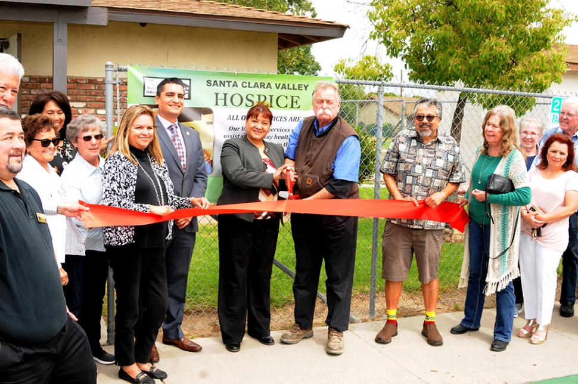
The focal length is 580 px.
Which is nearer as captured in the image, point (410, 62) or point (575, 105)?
point (575, 105)

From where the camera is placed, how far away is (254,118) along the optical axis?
4.79 m

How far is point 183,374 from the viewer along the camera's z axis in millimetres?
4512

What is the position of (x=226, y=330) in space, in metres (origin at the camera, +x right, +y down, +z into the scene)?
(-0.54, 1.20, 4.99)

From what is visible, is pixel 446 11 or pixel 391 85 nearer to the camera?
pixel 391 85

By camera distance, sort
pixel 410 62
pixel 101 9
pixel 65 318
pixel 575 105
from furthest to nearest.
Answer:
pixel 410 62 > pixel 101 9 > pixel 575 105 > pixel 65 318

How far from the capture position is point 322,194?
4832 millimetres

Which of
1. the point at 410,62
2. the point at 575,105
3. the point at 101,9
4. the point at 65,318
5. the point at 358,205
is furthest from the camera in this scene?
the point at 410,62

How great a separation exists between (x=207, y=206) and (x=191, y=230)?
13.6 inches

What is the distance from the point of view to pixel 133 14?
9.50m

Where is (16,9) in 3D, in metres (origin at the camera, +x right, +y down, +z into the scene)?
(-3.79, -2.54, 8.02)

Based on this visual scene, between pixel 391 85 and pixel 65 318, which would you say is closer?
pixel 65 318

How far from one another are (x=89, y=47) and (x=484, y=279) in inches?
304

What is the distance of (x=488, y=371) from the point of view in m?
4.85

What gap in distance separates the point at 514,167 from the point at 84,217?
366cm

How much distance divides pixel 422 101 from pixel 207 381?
2.99 m

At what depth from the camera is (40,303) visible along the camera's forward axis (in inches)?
110

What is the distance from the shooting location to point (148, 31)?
1038cm

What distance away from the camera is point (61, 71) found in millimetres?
7992

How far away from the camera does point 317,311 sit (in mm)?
6281

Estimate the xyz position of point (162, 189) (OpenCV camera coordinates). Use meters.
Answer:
(-0.93, -0.02, 4.21)

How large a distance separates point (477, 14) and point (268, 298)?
651cm

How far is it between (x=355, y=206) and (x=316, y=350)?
1.34 meters
